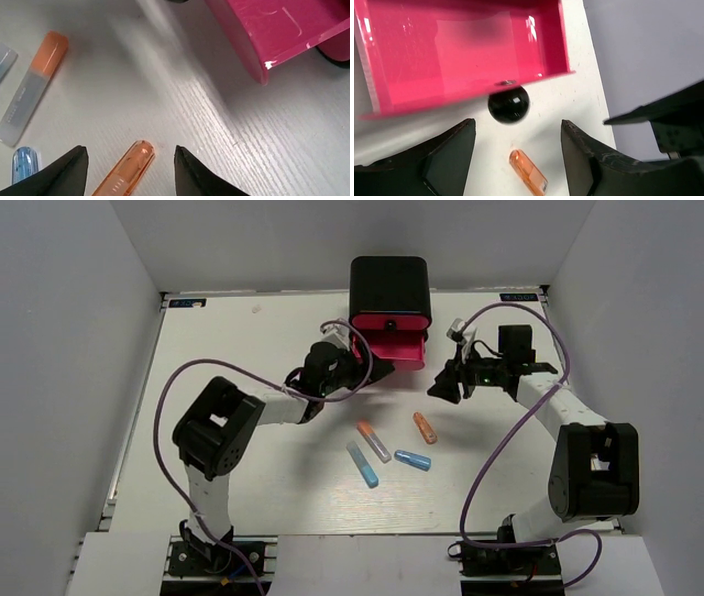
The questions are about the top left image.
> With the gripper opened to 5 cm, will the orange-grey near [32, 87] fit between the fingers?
Yes.
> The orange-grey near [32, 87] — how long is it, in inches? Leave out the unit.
4.7
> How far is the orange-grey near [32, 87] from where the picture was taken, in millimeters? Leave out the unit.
292
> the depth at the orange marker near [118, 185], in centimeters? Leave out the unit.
25.5
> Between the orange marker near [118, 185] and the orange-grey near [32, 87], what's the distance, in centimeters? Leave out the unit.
12.7
